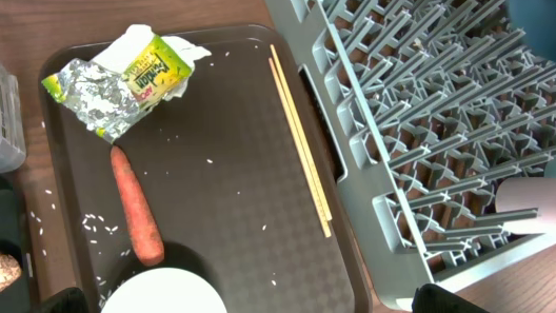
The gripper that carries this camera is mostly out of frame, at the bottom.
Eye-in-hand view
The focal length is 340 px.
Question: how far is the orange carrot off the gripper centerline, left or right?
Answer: Left 11 cm.

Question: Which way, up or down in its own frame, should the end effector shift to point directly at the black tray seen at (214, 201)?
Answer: Down.

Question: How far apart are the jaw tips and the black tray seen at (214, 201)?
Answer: 30 cm.

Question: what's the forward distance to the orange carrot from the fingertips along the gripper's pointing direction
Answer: 22 cm.

